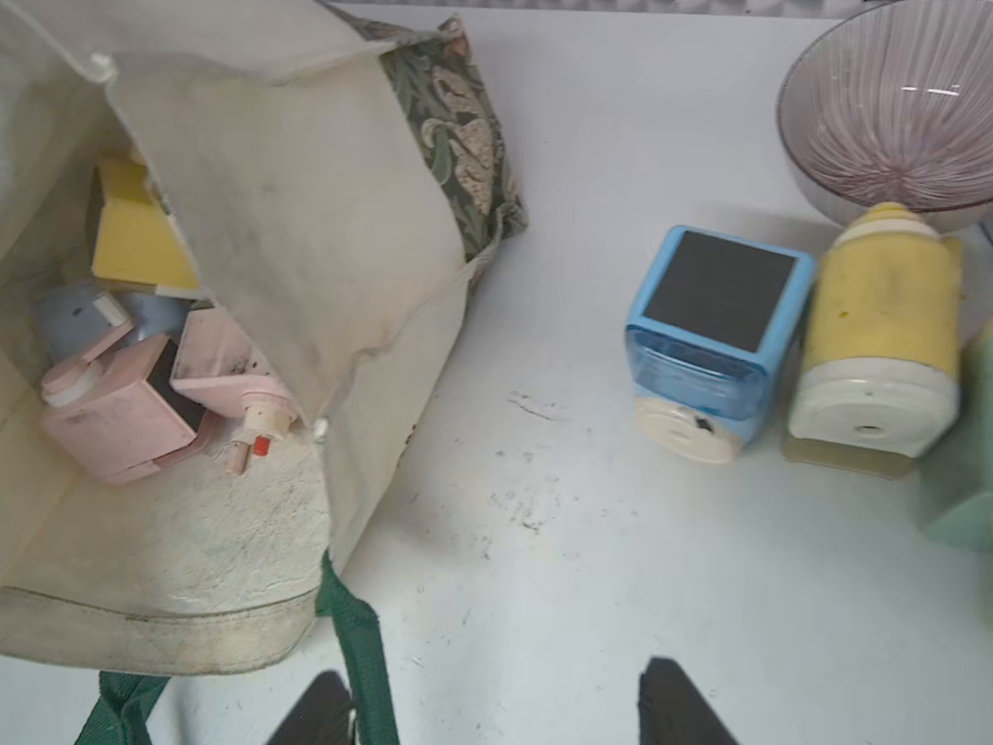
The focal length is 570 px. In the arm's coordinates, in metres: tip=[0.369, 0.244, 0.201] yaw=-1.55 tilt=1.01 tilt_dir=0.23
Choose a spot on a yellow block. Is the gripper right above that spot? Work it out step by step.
Yellow block: at (136, 241)
Spot straight below the gripper: (582, 700)
Gap right in the picture ≈ -0.222 m
Gap up in the picture ≈ 0.221 m
Picture right, in the arm's axes = (cos(yaw), sin(yaw)) = (cos(-1.55), sin(-1.55)) = (0.021, -1.000)
Picture up, in the arm's axes = (-sin(yaw), cos(yaw)) = (1.000, 0.021)
Move = gap right × picture right + gap up × picture up = -0.222 × (0.021, -1.000) + 0.221 × (1.000, 0.021) = (0.216, 0.227) m
Target = tip + move = (0.369, 0.244) + (0.216, 0.227) = (0.585, 0.471) m
Distance to move = √(0.216² + 0.227²) = 0.313 m
Lined up (within 0.02 m)? 0.313 ≥ 0.02, so no
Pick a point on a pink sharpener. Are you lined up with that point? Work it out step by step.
Pink sharpener: at (123, 408)
Spot straight below the gripper: (582, 700)
Gap right in the picture ≈ -0.251 m
Gap up in the picture ≈ 0.143 m
Picture right, in the arm's axes = (cos(yaw), sin(yaw)) = (cos(-1.55), sin(-1.55)) = (0.021, -1.000)
Picture up, in the arm's axes = (-sin(yaw), cos(yaw)) = (1.000, 0.021)
Move = gap right × picture right + gap up × picture up = -0.251 × (0.021, -1.000) + 0.143 × (1.000, 0.021) = (0.138, 0.254) m
Target = tip + move = (0.369, 0.244) + (0.138, 0.254) = (0.507, 0.498) m
Distance to move = √(0.138² + 0.254²) = 0.289 m
Lined up (within 0.02 m)? 0.289 ≥ 0.02, so no
